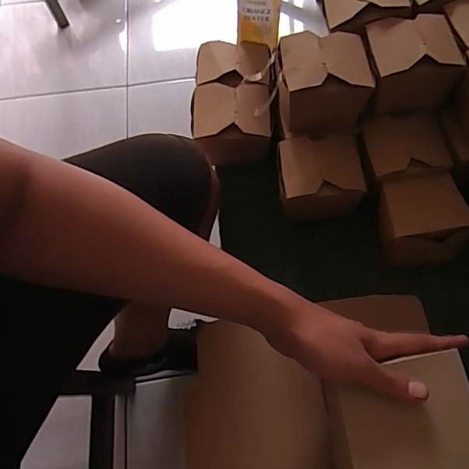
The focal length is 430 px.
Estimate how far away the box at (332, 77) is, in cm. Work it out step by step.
Opposite edges: (308, 31), (308, 134)
Actual size ≈ 12.4 cm
Size in pixels = 134 - 31 = 103 px
Depth = focal length × actual size / size in pixels = 430 × 12.4 / 103 = 51.8 cm
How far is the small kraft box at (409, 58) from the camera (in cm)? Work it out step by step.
Opposite edges: (419, 14), (419, 111)
Actual size ≈ 11.7 cm
Size in pixels = 111 - 14 = 97 px
Depth = focal length × actual size / size in pixels = 430 × 11.7 / 97 = 51.9 cm
